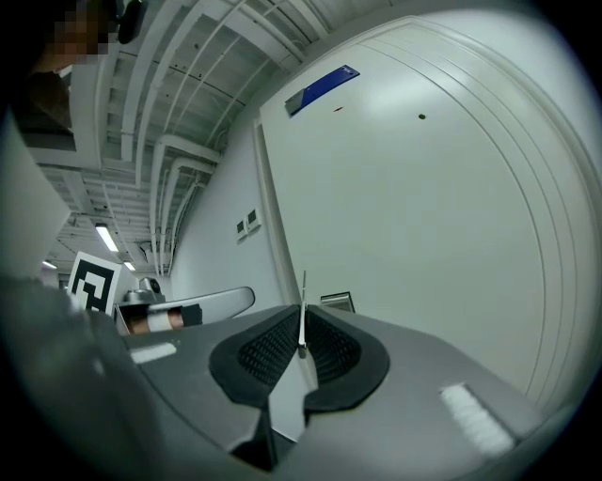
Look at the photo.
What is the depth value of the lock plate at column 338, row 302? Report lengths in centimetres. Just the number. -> 27.0
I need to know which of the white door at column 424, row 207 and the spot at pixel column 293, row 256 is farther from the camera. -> spot at pixel column 293, row 256
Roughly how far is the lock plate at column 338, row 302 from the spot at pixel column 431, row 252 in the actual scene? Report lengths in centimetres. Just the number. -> 19.8
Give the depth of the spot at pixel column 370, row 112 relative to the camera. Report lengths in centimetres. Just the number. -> 26.1
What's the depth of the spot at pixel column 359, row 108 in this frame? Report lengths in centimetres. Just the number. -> 27.6
